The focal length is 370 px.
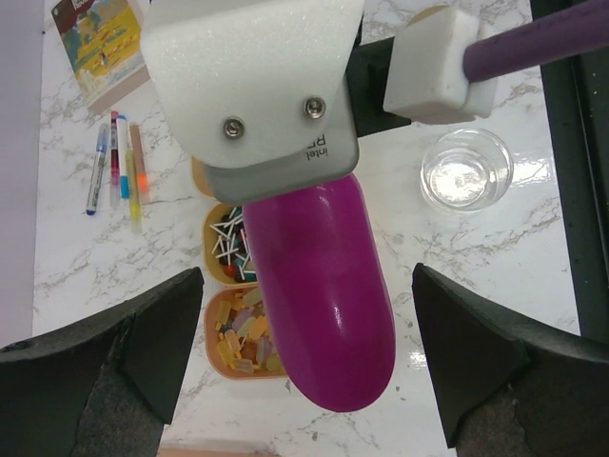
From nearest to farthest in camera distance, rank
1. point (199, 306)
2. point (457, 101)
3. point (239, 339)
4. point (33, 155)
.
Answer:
point (457, 101)
point (199, 306)
point (239, 339)
point (33, 155)

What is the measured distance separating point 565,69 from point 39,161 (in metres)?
0.727

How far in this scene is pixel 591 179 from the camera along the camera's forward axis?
15.05 inches

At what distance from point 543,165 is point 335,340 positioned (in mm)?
363

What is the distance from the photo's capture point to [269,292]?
15.8 centimetres

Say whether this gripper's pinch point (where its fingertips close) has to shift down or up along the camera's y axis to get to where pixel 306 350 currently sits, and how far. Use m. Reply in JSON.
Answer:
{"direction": "down", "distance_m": 0.029}

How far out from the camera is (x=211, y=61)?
0.081 meters

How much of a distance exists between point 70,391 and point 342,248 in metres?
0.102

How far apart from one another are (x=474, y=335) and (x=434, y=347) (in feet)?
0.107

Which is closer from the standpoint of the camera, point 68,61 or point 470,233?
point 470,233

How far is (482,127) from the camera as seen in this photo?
16.28 inches

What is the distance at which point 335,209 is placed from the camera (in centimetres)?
15.1

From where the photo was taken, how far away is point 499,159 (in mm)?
405

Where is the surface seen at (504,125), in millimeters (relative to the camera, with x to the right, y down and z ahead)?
(215, -115, 408)

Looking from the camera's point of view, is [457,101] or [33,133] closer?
[457,101]

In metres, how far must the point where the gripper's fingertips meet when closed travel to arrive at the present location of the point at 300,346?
0.028

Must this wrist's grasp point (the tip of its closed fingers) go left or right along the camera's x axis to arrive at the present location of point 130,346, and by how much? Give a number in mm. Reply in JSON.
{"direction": "left", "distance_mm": 42}

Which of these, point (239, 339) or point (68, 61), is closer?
point (239, 339)

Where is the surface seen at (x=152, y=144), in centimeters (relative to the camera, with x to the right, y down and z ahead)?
(-22.2, -12.1, 52.6)

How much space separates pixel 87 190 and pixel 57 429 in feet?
1.859

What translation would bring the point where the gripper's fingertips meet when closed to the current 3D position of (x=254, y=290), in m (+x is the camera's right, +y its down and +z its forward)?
(-0.063, 0.053, 0.287)

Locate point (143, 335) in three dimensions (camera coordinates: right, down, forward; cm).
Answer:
(-4.4, 2.8, 9.7)

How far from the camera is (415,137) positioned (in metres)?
0.431

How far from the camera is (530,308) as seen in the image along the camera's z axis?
0.382m

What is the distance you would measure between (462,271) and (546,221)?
10.0 cm

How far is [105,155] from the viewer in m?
0.542

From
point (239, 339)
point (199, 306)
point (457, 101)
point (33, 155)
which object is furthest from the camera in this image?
point (33, 155)
